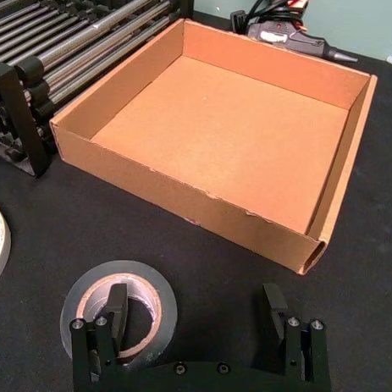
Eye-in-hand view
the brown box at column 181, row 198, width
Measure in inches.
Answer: Best guess: 8.0 inches.
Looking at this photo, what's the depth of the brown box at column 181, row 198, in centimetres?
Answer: I'd say 22.0 centimetres.
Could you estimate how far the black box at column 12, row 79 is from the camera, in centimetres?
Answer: The camera is 19.5 centimetres from the black box at column 12, row 79.
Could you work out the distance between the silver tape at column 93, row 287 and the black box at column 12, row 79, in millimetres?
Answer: Straight line: 130 millimetres.
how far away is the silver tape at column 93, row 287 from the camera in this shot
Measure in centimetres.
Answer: I'd say 18.9 centimetres.
